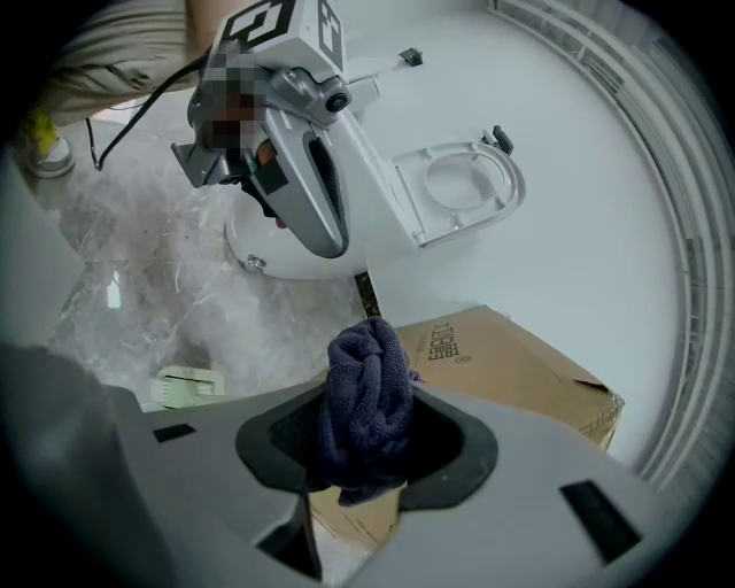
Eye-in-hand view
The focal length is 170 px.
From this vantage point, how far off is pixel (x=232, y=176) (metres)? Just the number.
0.099
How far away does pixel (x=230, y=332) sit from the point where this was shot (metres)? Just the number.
0.348
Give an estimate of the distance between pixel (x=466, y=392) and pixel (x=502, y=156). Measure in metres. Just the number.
0.838
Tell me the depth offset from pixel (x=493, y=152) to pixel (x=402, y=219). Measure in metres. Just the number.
-0.116
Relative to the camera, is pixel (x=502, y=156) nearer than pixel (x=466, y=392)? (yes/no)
No
